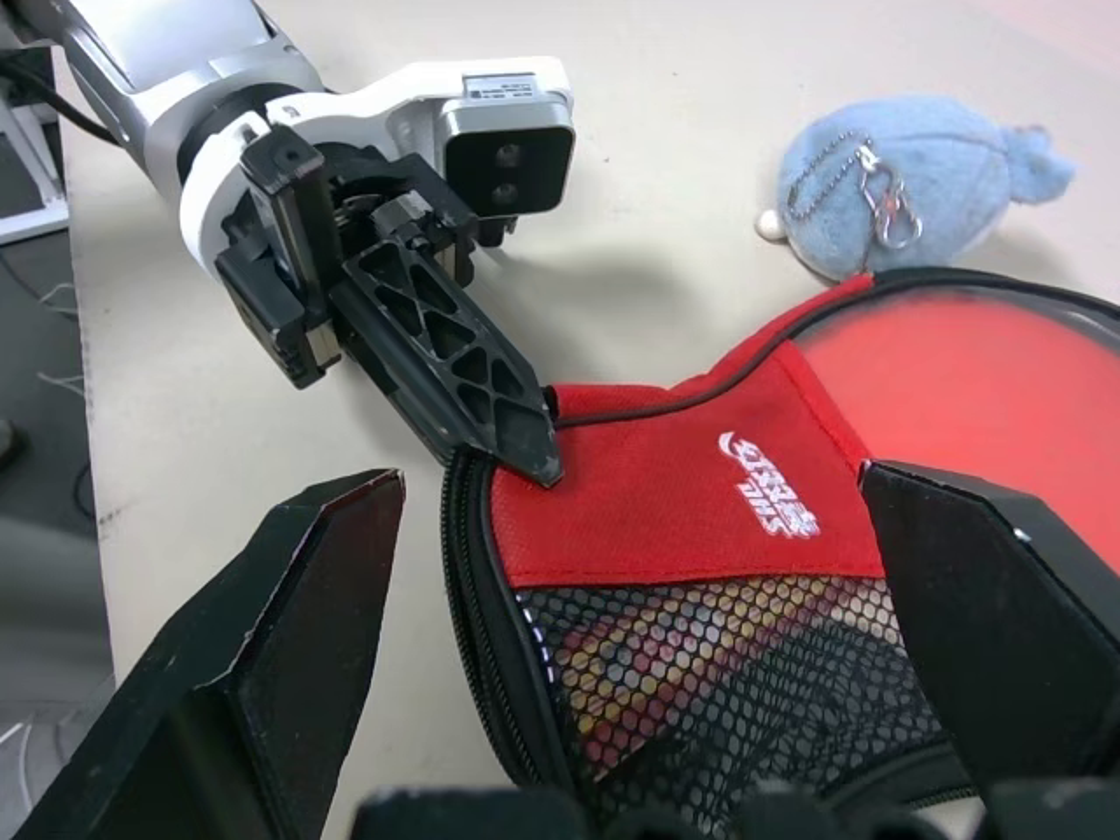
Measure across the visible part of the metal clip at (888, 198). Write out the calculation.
Physical span ~ 3.3 cm
Endpoints: (874, 152), (904, 247)
Apparent span = sqrt((904 - 874)**2 + (247 - 152)**2) = 100 px
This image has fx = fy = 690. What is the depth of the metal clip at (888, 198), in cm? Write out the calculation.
Distance = focal length * physical span / apparent span = 690 * 3.3 / 100 = 22.8 cm
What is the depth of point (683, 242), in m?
0.285
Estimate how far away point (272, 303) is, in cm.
15.6
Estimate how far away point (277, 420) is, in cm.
22.9
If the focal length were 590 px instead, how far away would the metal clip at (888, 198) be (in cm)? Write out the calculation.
Distance = focal length * physical span / apparent span = 590 * 3.3 / 100 = 19.5 cm
